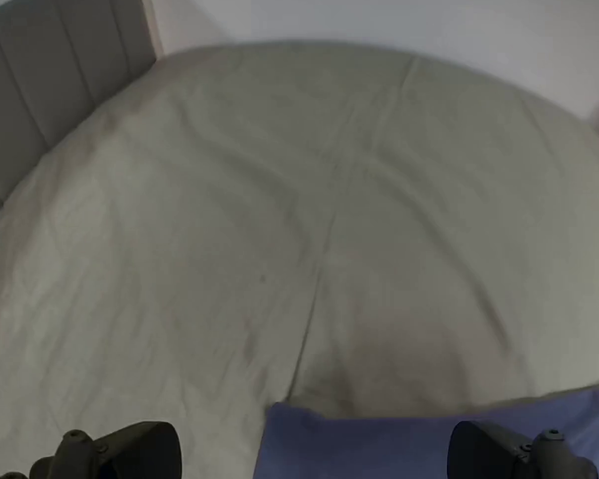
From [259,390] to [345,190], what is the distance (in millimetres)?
179

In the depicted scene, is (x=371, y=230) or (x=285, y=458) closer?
(x=285, y=458)

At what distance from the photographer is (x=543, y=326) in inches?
6.37

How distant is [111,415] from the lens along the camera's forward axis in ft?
0.44

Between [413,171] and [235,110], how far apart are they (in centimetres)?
24.3

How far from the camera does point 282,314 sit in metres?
0.18

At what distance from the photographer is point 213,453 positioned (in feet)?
0.41

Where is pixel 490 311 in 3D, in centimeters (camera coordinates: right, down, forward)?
(14.2, 4.8, 17.2)

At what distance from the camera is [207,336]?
16.9cm

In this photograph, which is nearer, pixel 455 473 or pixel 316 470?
pixel 455 473

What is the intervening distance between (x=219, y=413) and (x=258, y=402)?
25mm

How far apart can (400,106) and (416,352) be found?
13.55 inches

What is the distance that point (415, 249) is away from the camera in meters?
0.21

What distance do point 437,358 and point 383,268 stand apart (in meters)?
0.07

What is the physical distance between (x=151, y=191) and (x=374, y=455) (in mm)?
295

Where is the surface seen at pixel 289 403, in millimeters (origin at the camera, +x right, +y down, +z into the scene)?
(-7, 94, 142)

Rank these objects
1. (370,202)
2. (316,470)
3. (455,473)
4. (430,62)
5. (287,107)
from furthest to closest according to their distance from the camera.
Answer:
(430,62), (287,107), (370,202), (316,470), (455,473)

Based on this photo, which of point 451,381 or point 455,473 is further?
point 451,381

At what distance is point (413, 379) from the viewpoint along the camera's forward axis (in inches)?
5.79

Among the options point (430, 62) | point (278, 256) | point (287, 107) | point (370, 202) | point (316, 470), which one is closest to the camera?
point (316, 470)

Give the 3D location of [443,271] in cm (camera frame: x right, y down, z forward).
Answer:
(10.9, 2.1, 19.5)

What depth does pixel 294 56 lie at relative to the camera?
525mm

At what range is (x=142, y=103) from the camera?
1.404ft
